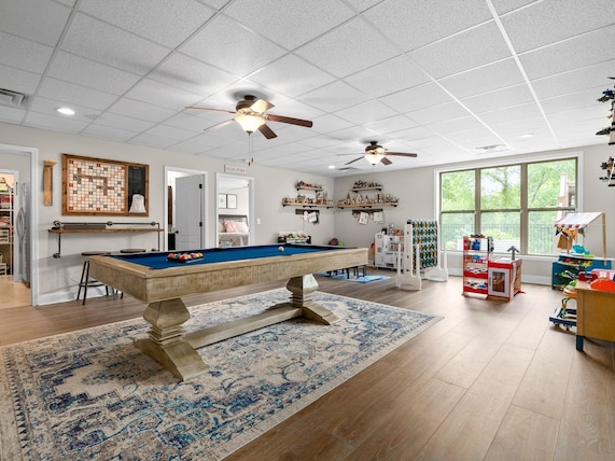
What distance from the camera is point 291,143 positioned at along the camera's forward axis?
5391mm

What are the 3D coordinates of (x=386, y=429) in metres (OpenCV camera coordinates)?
(0.45, 1.13, 1.78)

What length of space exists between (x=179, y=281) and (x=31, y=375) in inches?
56.4

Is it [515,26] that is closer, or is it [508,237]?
[515,26]

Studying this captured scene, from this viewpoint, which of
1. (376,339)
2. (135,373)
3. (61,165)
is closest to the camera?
(135,373)

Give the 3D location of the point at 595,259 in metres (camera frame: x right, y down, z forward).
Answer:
(4.13, 0.41, 4.57)

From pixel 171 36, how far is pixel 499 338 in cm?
395

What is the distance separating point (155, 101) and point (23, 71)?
1.12m

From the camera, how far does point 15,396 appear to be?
6.79ft

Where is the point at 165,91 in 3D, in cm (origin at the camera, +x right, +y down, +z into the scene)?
(-148, -145, 323)

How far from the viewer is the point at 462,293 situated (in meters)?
5.09

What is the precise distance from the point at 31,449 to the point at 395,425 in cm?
193

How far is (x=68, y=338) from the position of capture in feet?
10.2

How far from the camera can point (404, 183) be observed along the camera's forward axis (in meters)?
7.80

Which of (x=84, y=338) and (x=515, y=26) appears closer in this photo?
(x=515, y=26)

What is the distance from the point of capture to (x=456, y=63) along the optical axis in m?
2.74

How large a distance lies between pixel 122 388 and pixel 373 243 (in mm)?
6906

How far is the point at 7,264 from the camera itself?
7.28 m

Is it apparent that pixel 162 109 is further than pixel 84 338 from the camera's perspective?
Yes

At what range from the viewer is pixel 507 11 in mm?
2076

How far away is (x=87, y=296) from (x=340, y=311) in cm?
399

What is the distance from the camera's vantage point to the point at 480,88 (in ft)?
10.7

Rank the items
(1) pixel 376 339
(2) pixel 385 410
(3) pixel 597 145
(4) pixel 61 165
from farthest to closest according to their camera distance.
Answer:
1. (3) pixel 597 145
2. (4) pixel 61 165
3. (1) pixel 376 339
4. (2) pixel 385 410
